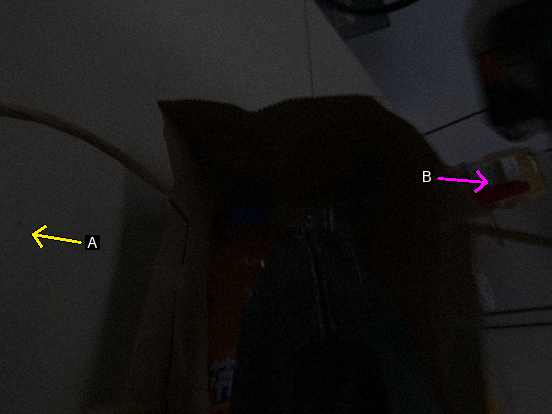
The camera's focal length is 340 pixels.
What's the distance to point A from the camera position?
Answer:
0.158 m
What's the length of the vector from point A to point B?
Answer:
0.576 m
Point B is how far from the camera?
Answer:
0.521 m
